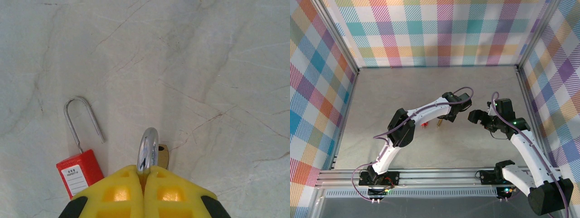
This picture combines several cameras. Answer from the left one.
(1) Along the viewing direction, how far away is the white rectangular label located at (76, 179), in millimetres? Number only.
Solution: 182
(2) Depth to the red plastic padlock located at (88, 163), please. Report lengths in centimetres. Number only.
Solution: 18.4
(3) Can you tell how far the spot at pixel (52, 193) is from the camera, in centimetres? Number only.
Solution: 23.1
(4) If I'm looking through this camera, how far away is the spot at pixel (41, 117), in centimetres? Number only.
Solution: 21.5
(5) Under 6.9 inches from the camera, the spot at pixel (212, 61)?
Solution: Yep.
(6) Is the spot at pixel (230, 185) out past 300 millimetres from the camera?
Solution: Nope.
